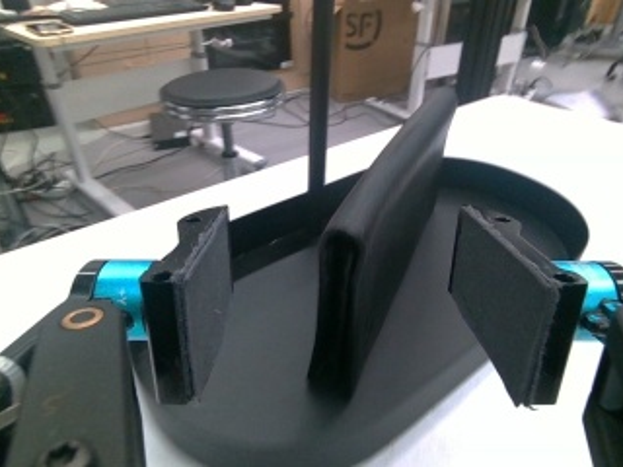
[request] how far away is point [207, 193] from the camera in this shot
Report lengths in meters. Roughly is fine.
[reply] 0.40 m.
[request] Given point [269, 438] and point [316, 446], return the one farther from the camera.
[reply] Point [269, 438].
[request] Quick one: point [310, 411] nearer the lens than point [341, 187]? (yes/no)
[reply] Yes.
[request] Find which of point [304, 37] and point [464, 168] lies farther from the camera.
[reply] Point [304, 37].
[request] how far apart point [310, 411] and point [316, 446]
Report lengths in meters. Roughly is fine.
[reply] 0.04 m.
